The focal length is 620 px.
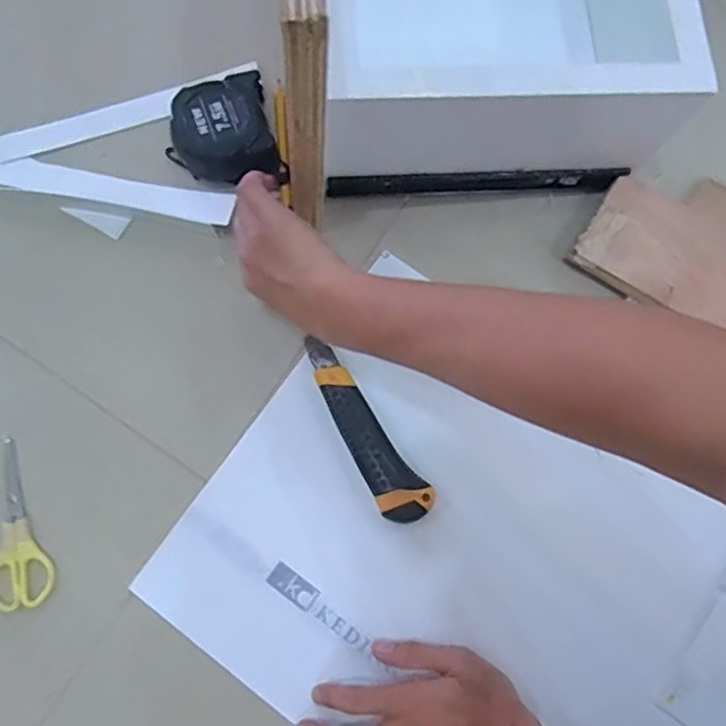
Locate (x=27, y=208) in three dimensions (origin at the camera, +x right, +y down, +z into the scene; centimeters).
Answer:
(-28.8, -13.3, 53.3)

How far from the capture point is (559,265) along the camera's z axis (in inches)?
20.46

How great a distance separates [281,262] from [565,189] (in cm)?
25.9

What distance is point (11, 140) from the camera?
1.803 feet

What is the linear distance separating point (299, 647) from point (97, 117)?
0.483m

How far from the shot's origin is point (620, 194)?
492mm

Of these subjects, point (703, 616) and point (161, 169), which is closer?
point (703, 616)

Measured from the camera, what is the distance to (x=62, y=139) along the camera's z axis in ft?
1.809

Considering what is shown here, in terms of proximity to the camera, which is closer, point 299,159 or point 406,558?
point 299,159

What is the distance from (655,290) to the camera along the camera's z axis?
1.563 ft

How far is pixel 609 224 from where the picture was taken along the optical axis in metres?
0.483

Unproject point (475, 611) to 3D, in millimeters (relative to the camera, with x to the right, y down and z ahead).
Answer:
(83, 184, 460)

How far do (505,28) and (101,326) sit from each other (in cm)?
43.0

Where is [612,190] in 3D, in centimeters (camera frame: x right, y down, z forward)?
(19.9, -13.7, 49.6)

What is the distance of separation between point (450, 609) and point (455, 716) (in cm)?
7.0

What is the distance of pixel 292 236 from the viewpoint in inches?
15.94

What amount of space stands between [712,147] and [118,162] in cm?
72.7

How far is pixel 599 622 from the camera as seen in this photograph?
45.5 centimetres

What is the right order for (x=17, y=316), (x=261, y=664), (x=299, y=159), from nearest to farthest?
1. (x=299, y=159)
2. (x=261, y=664)
3. (x=17, y=316)

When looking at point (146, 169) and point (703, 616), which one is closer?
point (703, 616)

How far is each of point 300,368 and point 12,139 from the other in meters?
0.335

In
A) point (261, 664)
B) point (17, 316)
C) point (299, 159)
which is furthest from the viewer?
point (17, 316)

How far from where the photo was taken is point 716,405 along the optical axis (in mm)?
208
